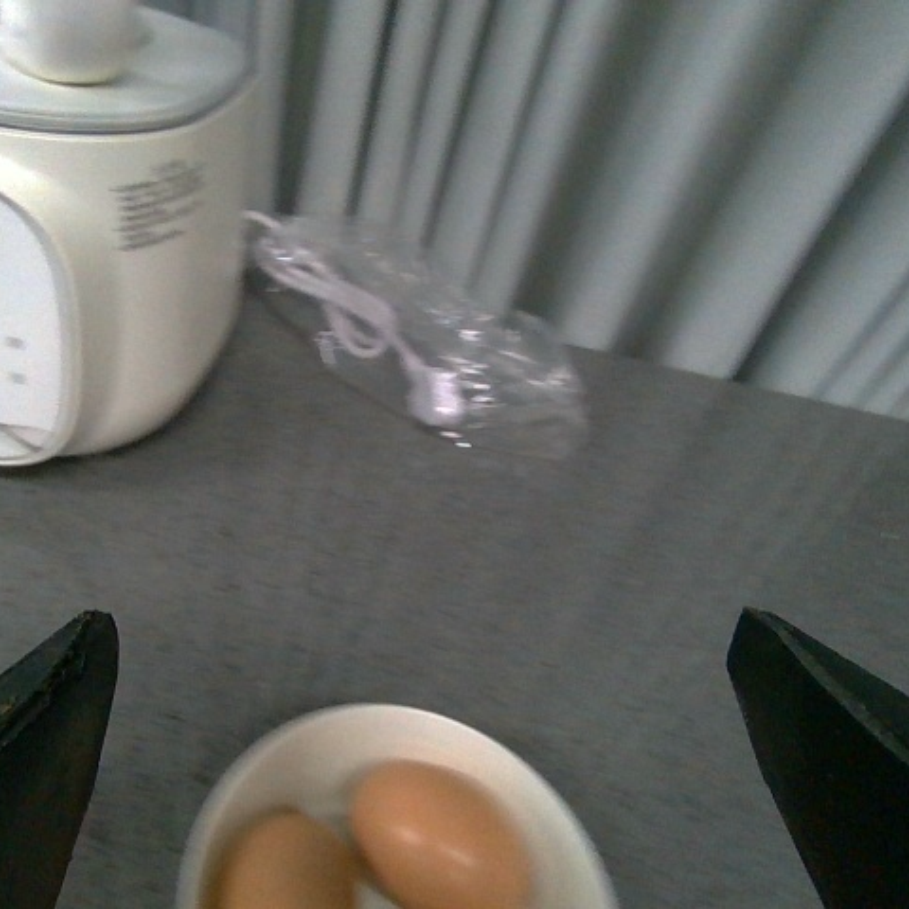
Looking down the gripper's axis, the fingertips are behind the egg near x=436, y=841 by 6.0 cm.
Depth aside, aligning with the egg near x=436, y=841 needs a move of 1.8 cm right and 13.8 cm down.
From the hand's current position, the white bowl near x=305, y=766 is to the left.
According to the wrist camera, the white bowl near x=305, y=766 sits relative to the claw's center line at 12.8 cm down.
